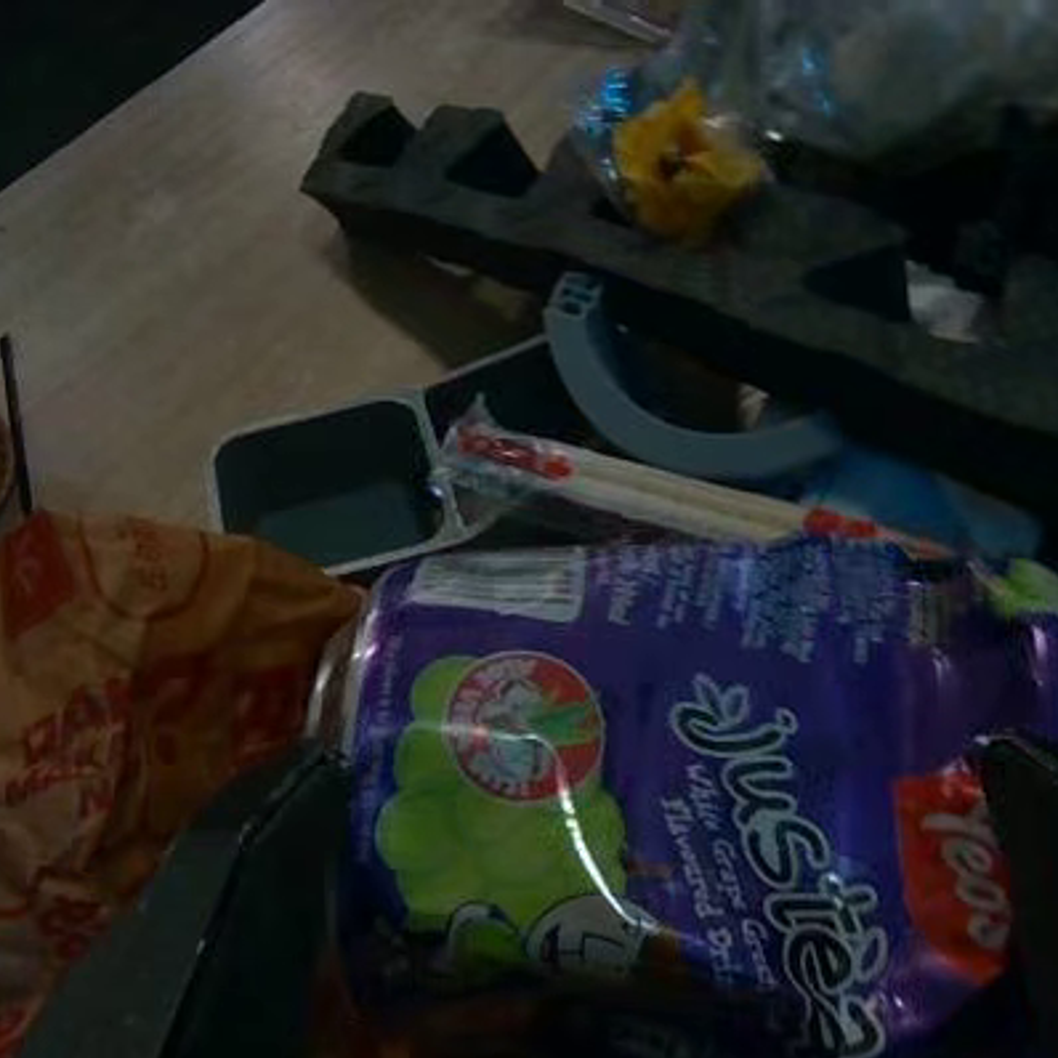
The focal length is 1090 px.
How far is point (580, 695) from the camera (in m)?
0.120
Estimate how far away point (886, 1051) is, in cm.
10.6
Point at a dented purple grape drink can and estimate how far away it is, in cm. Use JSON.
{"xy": [665, 772], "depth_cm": 11.6}
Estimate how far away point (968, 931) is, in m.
0.107
